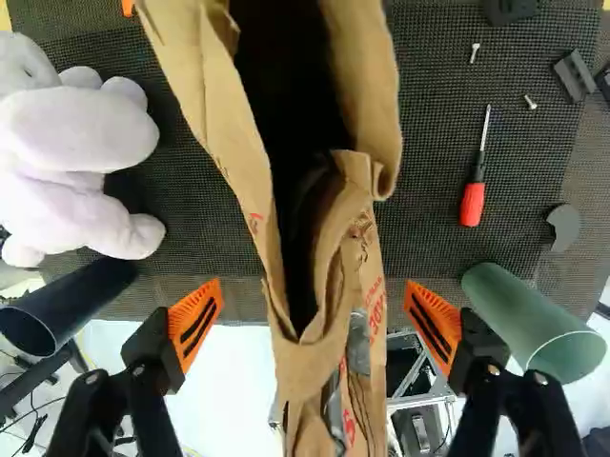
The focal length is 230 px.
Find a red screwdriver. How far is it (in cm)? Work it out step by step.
Position in the image: (473, 200)
Opposite edges: (468, 226), (489, 105)
Apparent span = sqrt((489 - 468)^2 + (226 - 105)^2) = 123 px
Real span: about 16.6 cm
Depth = focal length * real span / apparent span = 230 * 16.6 / 123 = 31.0 cm
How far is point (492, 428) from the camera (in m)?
0.081
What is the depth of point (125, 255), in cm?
35.3
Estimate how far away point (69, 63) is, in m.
0.313
